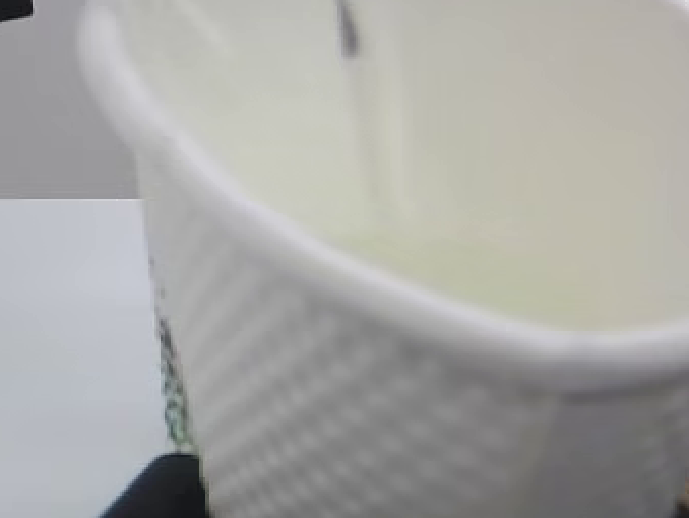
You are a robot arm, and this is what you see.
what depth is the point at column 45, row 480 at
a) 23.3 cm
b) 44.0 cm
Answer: b) 44.0 cm
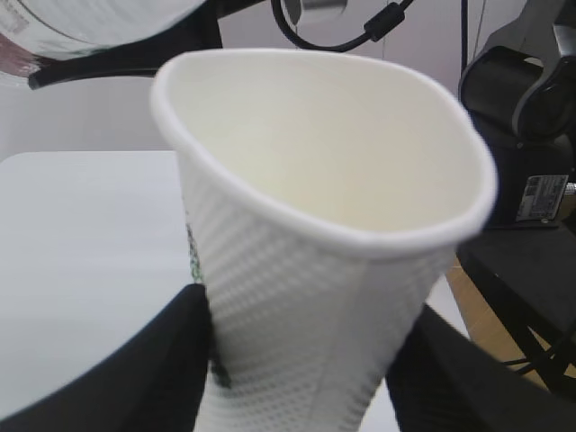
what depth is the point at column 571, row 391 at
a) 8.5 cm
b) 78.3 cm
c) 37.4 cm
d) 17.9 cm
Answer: c) 37.4 cm
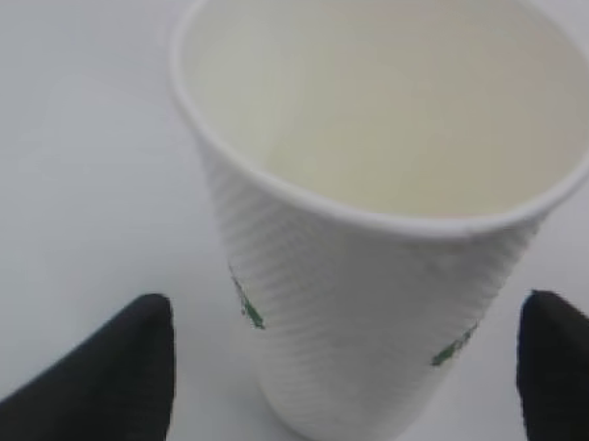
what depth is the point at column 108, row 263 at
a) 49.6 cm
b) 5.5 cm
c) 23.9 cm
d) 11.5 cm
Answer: c) 23.9 cm
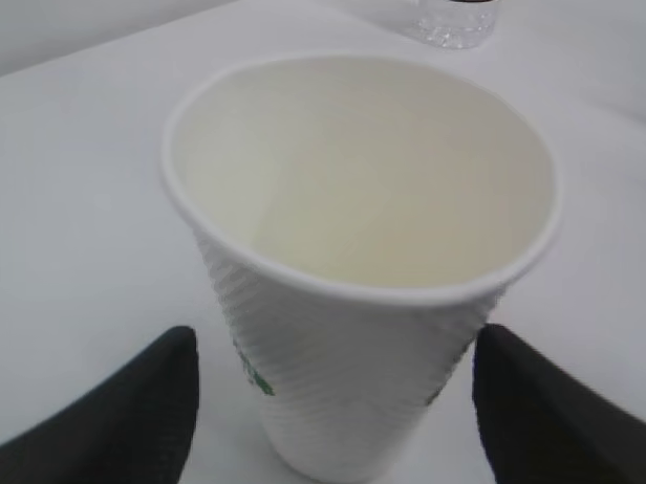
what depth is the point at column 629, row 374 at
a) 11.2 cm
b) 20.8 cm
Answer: b) 20.8 cm
